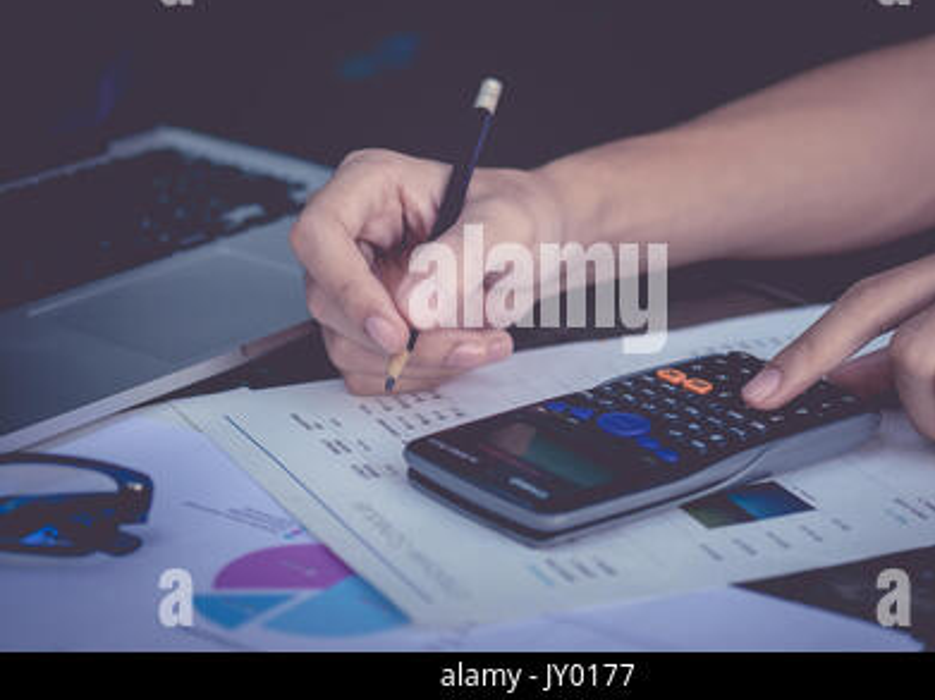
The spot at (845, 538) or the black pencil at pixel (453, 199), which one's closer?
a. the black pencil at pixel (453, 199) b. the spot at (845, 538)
b
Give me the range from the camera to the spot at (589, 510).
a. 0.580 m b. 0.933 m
a
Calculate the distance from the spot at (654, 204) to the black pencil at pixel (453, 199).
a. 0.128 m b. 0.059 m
a
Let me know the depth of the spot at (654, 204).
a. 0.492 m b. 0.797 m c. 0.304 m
b
